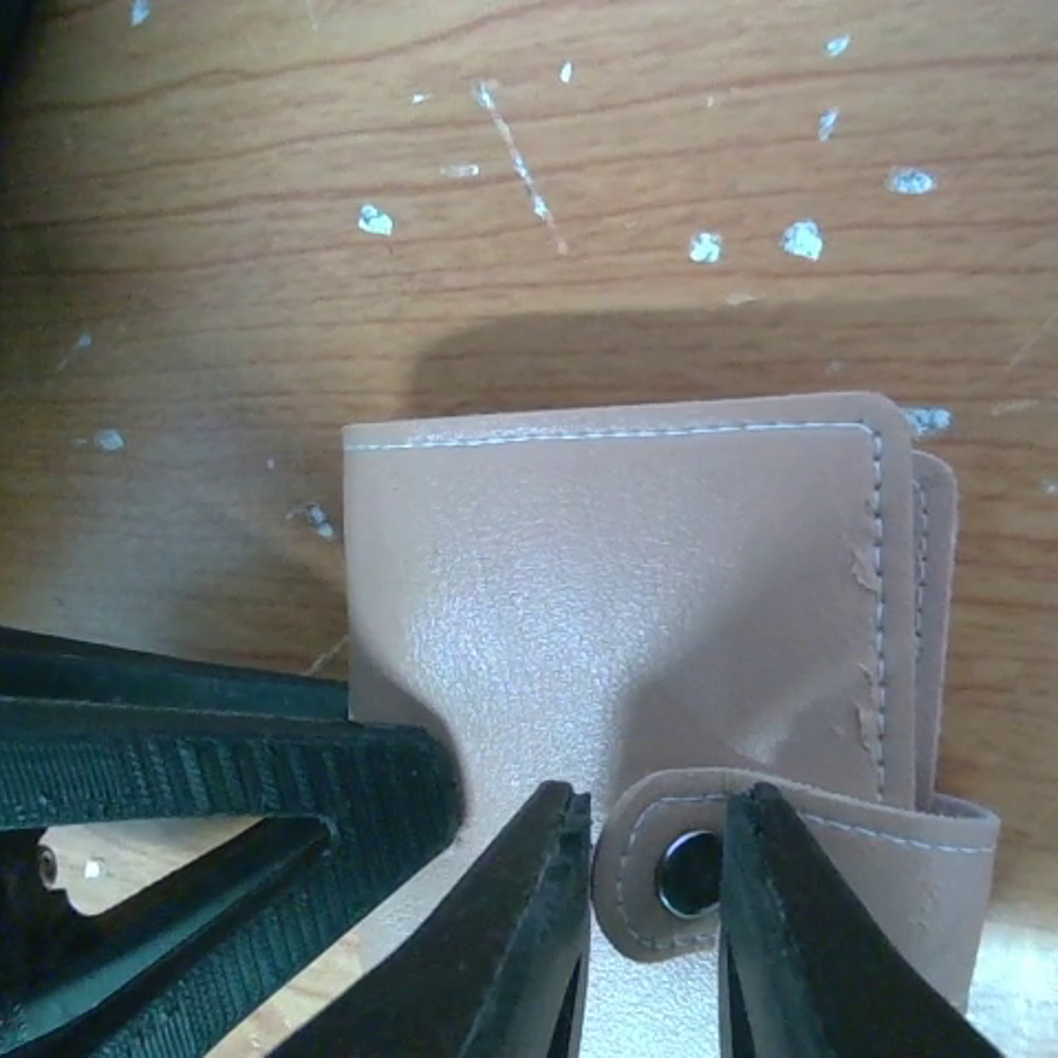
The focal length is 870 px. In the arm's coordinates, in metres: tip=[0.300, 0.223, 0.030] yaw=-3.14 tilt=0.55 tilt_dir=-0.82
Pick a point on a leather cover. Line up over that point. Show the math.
Leather cover: at (664, 607)
Spot straight below the gripper: (665, 818)
Offset right in the image ≈ -0.001 m
Offset up in the image ≈ 0.023 m
Image right, in the arm's axes = (cos(yaw), sin(yaw)) = (cos(-3.14), sin(-3.14)) = (-1.000, -0.002)
Image up, in the arm's axes = (-sin(yaw), cos(yaw)) = (0.002, -1.000)
Move = offset right × image right + offset up × image up = -0.001 × (-1.000, -0.002) + 0.023 × (0.002, -1.000) = (0.001, -0.023) m
New position = tip + move = (0.300, 0.223) + (0.001, -0.023) = (0.301, 0.200) m
Distance to move = √(0.001² + (-0.023)²) = 0.023 m
Lined up before moving (within 0.02 m)? 0.023 ≥ 0.02, so no
